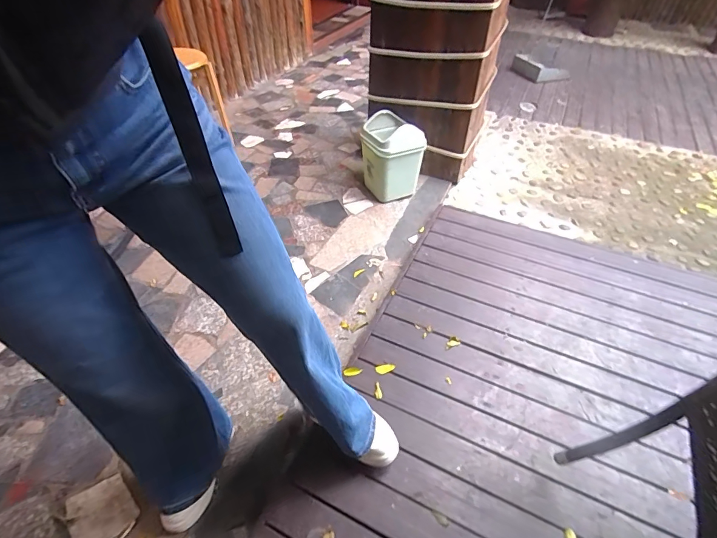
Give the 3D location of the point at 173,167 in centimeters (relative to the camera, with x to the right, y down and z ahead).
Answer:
(-23.3, -12.7, 51.4)

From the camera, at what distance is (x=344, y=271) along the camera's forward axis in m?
1.47

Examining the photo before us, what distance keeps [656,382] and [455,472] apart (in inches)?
25.09

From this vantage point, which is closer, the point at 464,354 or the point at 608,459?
the point at 608,459

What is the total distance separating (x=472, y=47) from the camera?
59.59 inches

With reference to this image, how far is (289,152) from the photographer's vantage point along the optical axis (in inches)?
85.05

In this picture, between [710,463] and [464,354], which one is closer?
[710,463]

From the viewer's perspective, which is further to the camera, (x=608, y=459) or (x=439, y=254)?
(x=439, y=254)

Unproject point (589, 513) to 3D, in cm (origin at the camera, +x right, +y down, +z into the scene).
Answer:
(49.8, 52.5, 87.8)

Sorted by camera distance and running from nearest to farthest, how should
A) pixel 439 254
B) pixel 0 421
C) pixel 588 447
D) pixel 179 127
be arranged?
pixel 179 127 < pixel 588 447 < pixel 0 421 < pixel 439 254

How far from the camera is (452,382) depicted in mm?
1101

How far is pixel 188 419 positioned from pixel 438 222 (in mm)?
1155

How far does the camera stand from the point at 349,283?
1.43 metres

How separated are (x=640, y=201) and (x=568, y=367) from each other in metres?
1.17

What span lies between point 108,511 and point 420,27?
1.77 m

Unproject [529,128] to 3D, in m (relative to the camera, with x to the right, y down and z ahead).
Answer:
(1.021, -0.837, 2.433)

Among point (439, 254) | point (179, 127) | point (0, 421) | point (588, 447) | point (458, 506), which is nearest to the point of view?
point (179, 127)

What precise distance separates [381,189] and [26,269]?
1.39 metres

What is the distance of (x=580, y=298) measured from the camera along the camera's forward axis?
4.361 feet

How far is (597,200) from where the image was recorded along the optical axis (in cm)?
184.1

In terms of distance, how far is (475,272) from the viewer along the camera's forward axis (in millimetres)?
1410

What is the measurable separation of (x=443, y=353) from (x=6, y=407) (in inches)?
47.49

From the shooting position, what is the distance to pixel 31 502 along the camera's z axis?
3.034ft
